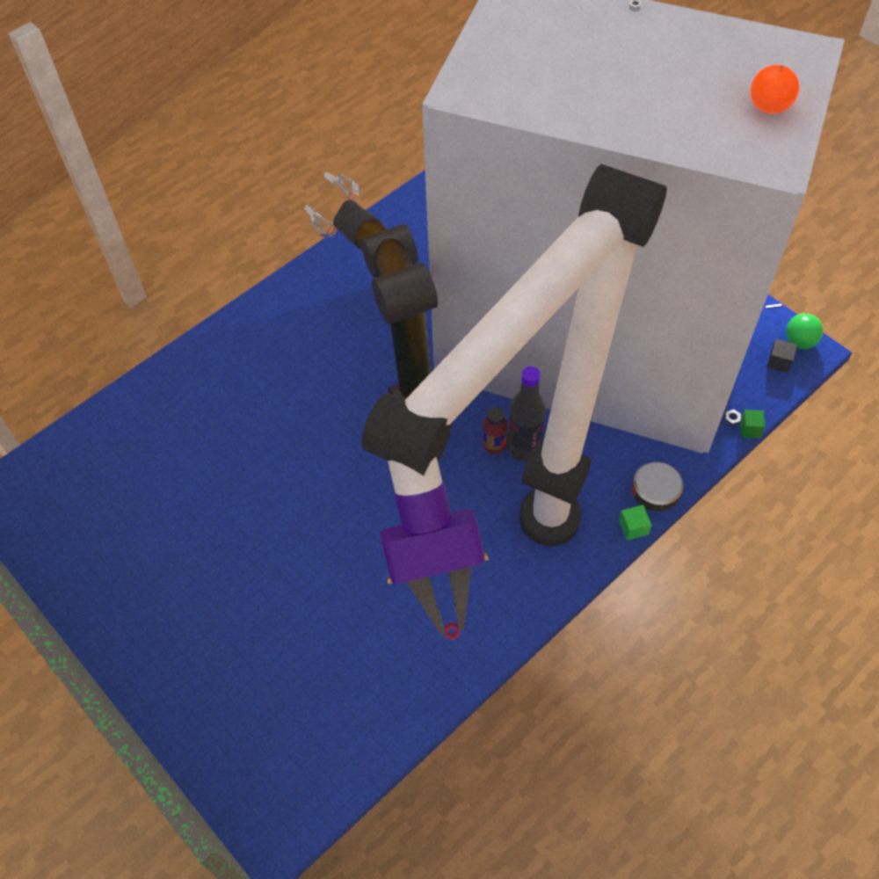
> Give the depth of the can at pixel 657,486 relative to the camera.
around 1.83 meters
> Work out how far the block at pixel 751,424 is from the camera's viewpoint.
around 1.89 meters
> How far is it from the ball at pixel 804,330 over to the block at pixel 751,424?
around 0.23 meters
